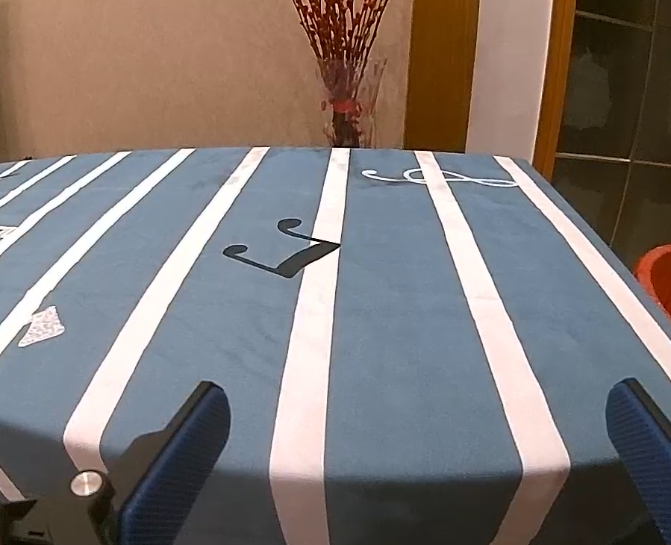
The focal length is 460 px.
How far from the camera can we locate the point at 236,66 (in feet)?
3.496

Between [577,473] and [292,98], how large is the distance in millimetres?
1079

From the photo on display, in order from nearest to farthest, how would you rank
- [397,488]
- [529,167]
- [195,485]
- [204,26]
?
[195,485] → [397,488] → [529,167] → [204,26]

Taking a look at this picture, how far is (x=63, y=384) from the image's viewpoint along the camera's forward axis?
0.265m

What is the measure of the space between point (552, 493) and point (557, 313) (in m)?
0.156

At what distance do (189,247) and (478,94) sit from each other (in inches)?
35.82

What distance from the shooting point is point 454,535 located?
238 millimetres

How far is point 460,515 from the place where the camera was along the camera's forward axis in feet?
0.740

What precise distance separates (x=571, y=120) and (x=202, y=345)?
148.0cm

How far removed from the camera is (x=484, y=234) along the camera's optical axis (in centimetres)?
44.9

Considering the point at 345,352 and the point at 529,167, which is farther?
the point at 529,167

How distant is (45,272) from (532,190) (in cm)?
59.0

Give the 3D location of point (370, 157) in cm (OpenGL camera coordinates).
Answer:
(5.0, 17.2, -67.5)

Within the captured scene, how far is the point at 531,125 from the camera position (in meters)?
1.092

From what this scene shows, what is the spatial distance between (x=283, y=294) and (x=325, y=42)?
542mm

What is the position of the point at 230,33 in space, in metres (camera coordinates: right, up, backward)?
(-0.286, 0.587, -1.024)

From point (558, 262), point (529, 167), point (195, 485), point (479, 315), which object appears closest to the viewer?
point (195, 485)

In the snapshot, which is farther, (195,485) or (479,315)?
(479,315)

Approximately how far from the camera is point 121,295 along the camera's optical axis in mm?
356

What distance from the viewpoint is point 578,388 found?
0.837ft

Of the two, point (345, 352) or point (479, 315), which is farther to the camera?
point (479, 315)

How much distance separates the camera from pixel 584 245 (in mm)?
425

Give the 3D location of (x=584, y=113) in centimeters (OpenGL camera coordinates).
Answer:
(83.0, 55.0, -133.1)
